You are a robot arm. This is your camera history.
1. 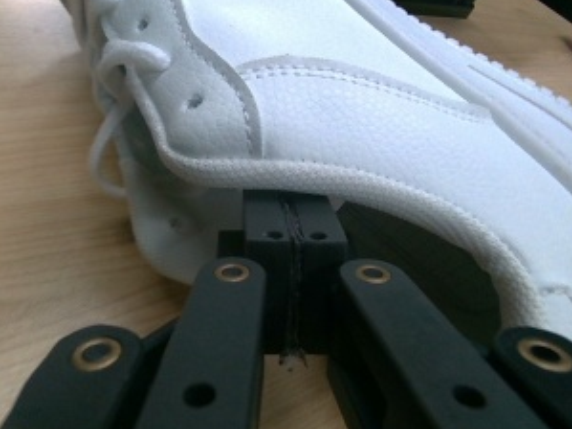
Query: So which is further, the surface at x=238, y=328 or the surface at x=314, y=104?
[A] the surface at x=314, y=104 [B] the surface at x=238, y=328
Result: A
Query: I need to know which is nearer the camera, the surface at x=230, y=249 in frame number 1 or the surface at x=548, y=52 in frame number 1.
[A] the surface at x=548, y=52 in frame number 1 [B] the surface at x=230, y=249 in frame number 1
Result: B
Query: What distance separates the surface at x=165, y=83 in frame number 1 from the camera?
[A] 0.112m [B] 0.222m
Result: A
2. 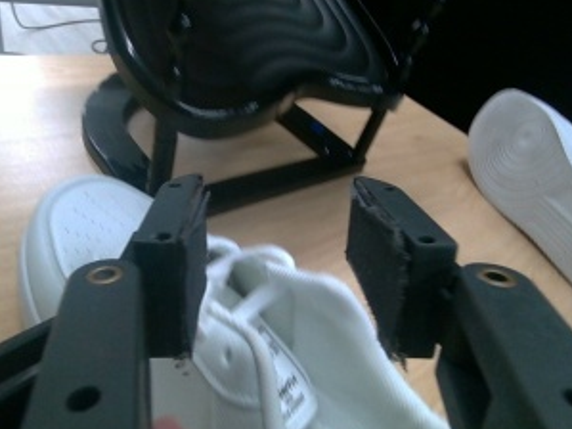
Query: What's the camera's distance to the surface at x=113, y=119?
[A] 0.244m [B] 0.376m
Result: B
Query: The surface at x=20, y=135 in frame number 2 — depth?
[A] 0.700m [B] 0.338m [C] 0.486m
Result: B
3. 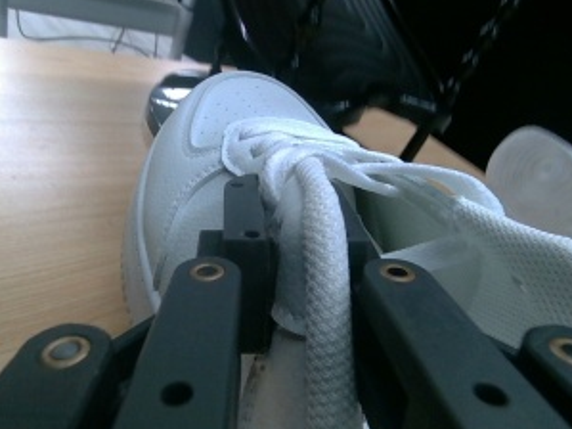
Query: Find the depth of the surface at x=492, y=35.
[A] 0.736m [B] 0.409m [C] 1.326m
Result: B
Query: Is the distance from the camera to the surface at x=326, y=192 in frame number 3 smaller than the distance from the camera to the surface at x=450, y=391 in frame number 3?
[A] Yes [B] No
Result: B
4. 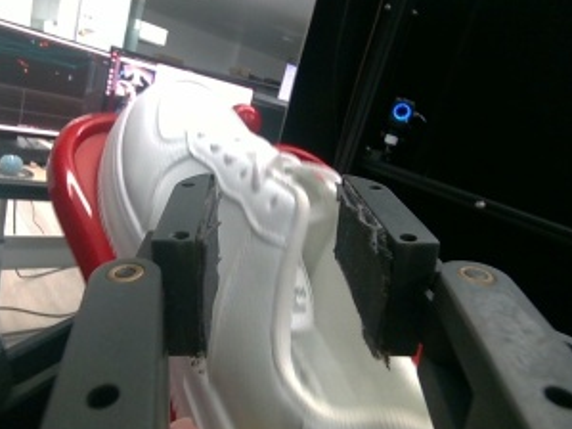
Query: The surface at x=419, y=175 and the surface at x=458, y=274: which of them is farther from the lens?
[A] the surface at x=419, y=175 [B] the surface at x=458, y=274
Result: A
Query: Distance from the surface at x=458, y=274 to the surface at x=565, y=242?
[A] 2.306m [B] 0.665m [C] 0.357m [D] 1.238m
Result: D
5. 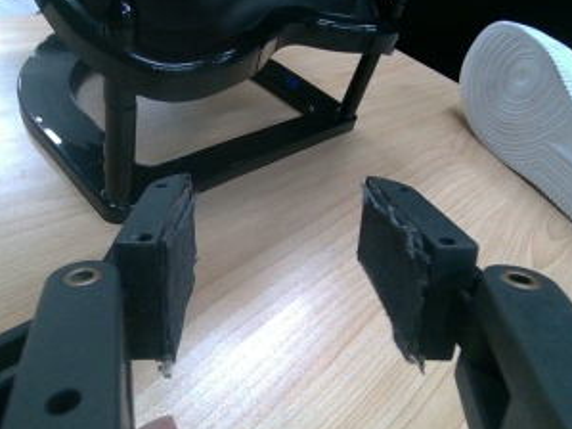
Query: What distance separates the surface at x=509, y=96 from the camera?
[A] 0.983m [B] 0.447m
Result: B
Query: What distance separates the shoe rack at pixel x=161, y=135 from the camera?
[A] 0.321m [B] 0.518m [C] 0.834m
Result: A
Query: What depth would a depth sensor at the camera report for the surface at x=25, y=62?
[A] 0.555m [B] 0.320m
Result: B
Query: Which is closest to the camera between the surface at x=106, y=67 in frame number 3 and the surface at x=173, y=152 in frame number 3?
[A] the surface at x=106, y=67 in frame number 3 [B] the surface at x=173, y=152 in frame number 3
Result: B
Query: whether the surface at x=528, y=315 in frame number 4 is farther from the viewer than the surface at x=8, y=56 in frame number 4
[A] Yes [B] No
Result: B
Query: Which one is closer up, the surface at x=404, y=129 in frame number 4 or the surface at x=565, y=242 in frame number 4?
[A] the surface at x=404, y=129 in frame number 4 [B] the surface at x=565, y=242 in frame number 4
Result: B
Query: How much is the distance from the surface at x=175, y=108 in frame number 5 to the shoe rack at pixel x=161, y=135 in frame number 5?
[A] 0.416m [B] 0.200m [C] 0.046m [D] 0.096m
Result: C
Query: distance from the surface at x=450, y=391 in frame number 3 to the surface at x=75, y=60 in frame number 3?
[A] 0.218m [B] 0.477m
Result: B
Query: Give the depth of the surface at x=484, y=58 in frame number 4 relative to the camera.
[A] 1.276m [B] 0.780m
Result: A
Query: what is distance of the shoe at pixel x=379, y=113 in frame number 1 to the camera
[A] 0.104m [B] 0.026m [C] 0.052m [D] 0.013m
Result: A
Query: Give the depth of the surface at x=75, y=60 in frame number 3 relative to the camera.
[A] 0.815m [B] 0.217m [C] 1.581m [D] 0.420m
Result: D
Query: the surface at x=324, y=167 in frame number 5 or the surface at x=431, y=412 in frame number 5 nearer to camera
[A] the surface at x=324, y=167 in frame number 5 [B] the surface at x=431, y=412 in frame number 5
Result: B
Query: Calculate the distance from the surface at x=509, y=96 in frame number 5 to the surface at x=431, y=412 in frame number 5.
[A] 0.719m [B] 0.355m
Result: B
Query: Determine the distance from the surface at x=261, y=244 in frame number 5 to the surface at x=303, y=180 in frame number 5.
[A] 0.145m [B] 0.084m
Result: B
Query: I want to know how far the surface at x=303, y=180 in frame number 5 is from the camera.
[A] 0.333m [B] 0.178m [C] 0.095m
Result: A
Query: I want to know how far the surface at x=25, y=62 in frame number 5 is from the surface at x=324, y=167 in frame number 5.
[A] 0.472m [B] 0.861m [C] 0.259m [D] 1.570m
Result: C
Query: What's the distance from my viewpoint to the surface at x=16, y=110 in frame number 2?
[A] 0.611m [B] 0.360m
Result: B
